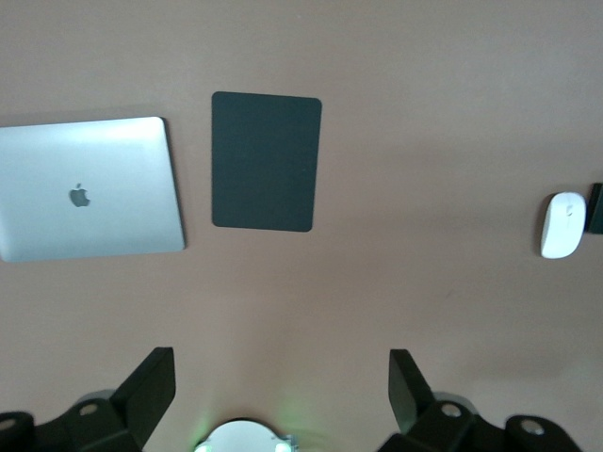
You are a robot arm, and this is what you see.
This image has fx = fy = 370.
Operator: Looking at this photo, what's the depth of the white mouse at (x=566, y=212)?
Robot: 58.1 cm from the camera.
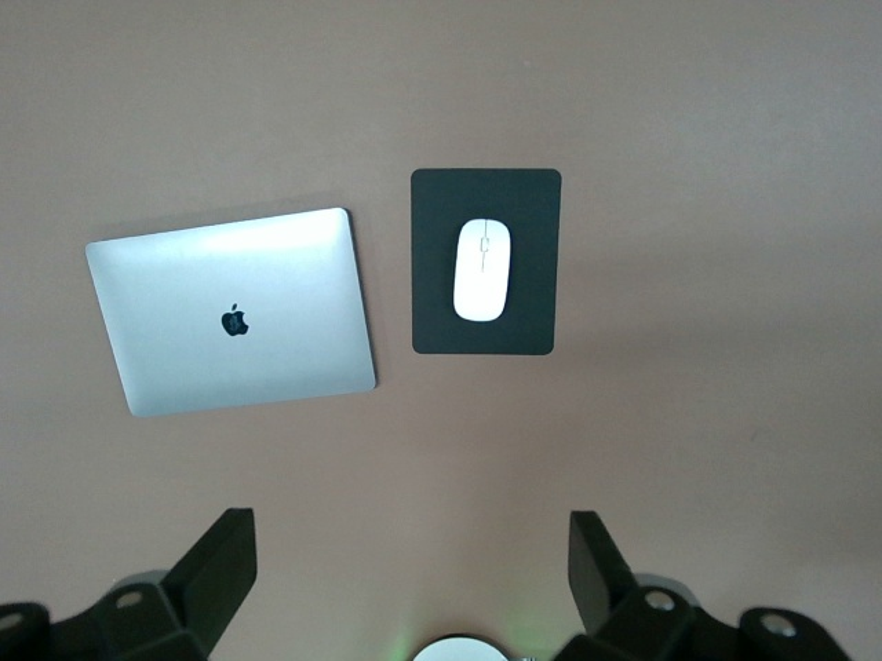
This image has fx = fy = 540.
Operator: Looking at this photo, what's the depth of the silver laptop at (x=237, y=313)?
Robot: 61.4 cm from the camera.
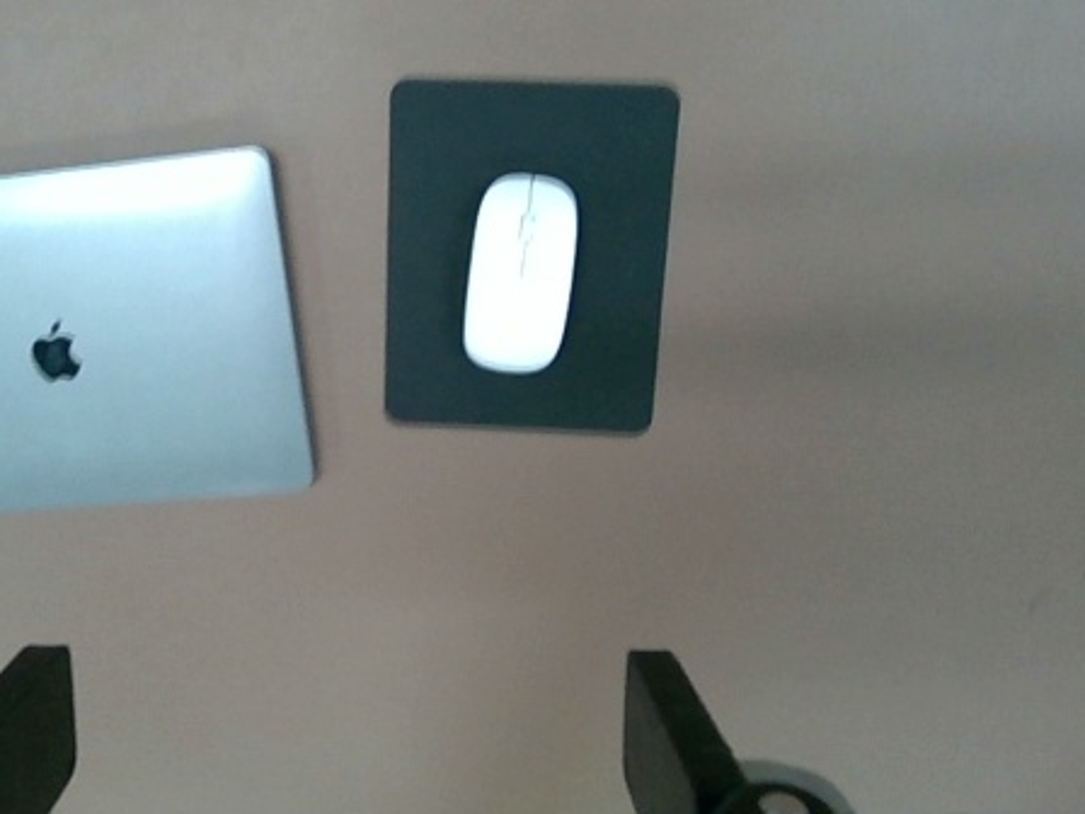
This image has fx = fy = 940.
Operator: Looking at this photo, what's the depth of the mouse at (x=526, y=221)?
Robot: 53.2 cm from the camera.
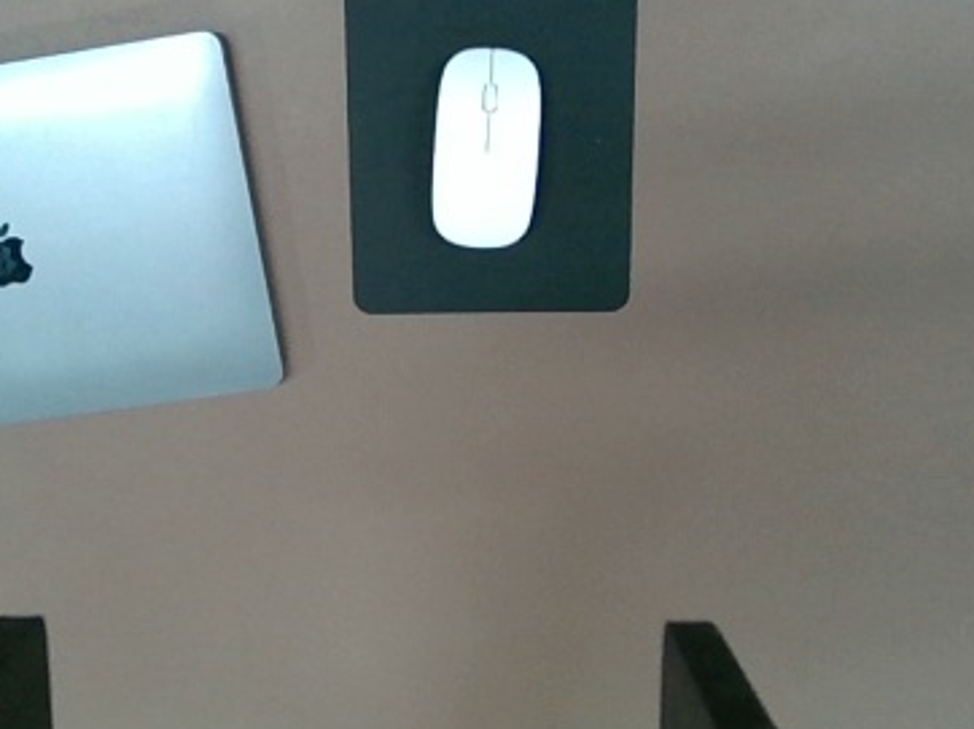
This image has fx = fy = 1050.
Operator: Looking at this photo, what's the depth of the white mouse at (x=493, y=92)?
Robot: 57.8 cm from the camera.
